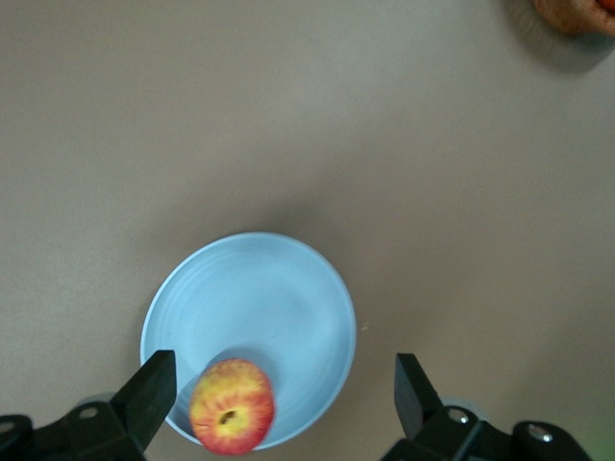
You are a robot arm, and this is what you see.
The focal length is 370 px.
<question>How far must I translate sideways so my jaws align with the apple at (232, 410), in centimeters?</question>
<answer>5.4cm to the left</answer>
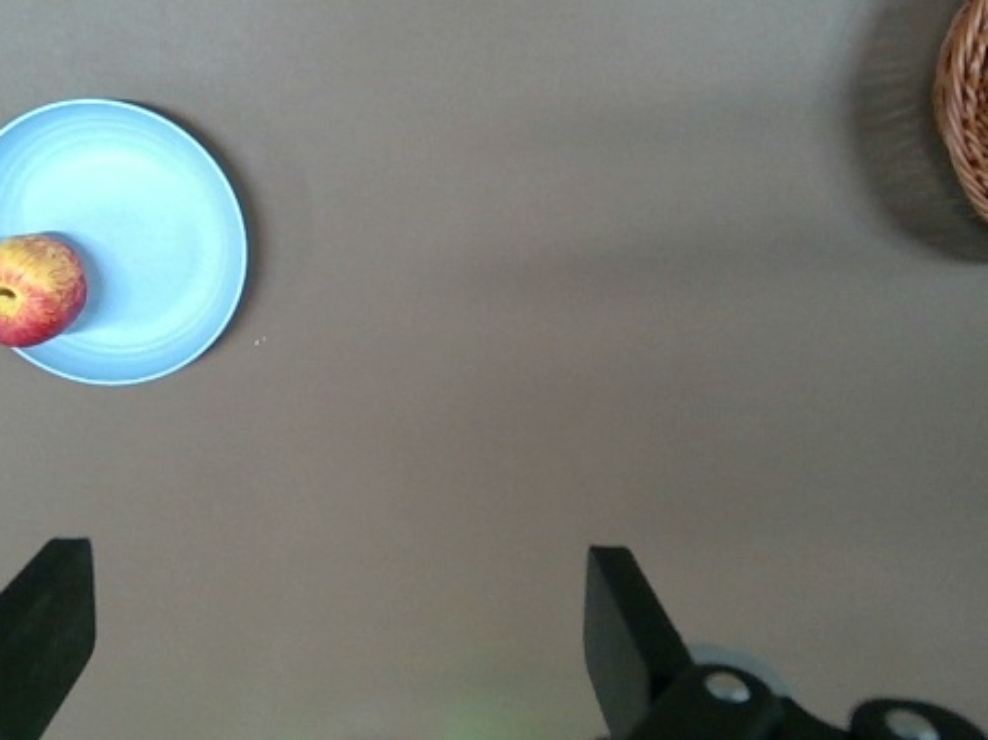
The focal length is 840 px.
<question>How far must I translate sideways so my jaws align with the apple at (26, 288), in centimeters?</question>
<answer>22.7cm to the left</answer>
